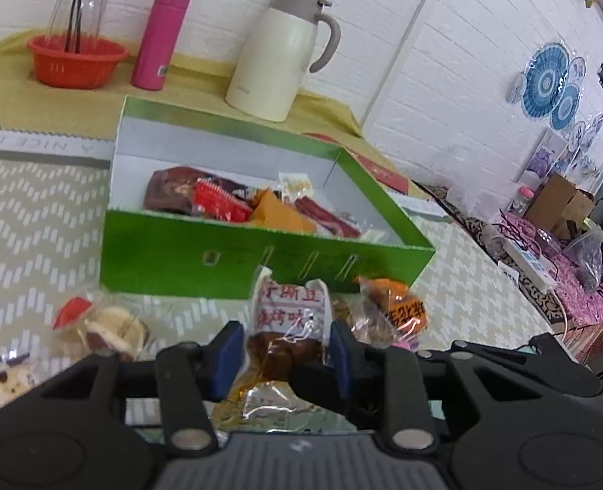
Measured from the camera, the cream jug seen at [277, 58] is 24.9 inches away.
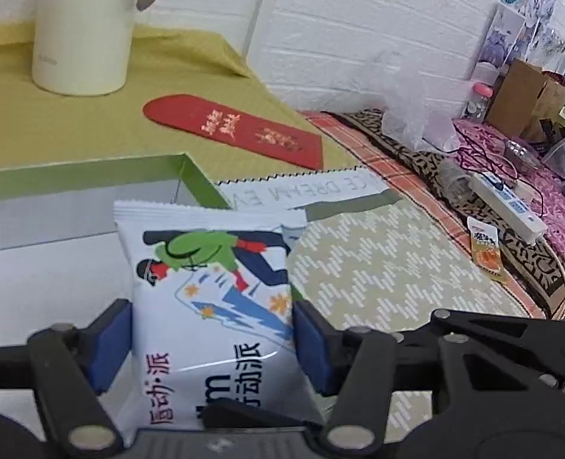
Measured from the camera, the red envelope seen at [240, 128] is 21.1 inches away.
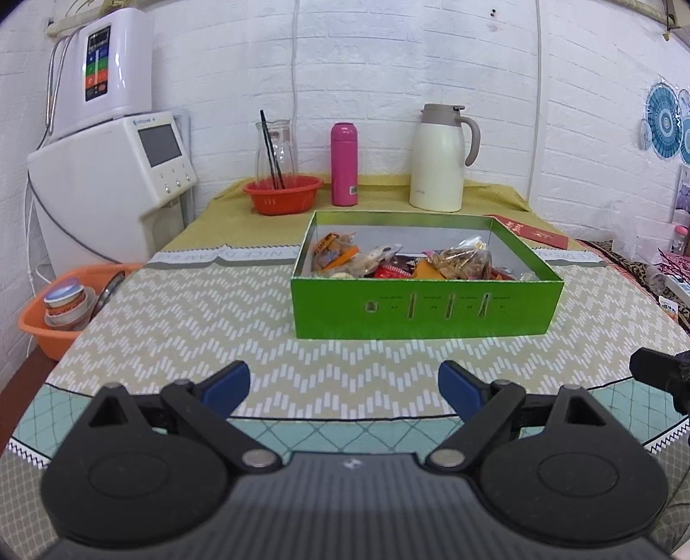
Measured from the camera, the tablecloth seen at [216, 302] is 14.6 inches away.
